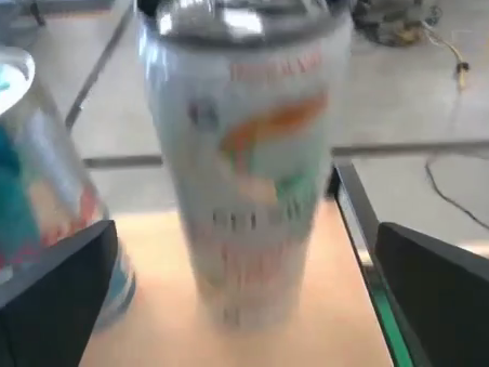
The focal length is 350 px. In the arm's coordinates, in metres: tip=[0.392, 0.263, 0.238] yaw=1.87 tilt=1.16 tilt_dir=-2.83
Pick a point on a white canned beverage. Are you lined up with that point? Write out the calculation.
White canned beverage: at (246, 140)
Going straight down, the gripper lands at: (248, 236)
Error right in the image: about -0.001 m
Error up in the image: about 0.003 m
Image right, in the arm's axes = (cos(yaw), sin(yaw)) = (cos(1.87), sin(1.87)) = (-0.295, 0.956)
Image up, in the arm's axes = (-sin(yaw), cos(yaw)) = (-0.956, -0.295)
Move = error right * image right + error up * image up = -0.001 * (-0.295, 0.956) + 0.003 * (-0.956, -0.295) = (-0.003, -0.002) m
Target = tip + move = (0.392, 0.263) + (-0.003, -0.002) = (0.389, 0.261) m
Distance to move = sqrt((-0.003)^2 + (-0.002)^2) = 0.004 m
Lined up (within 0.02 m)? 0.004 < 0.02, so yes
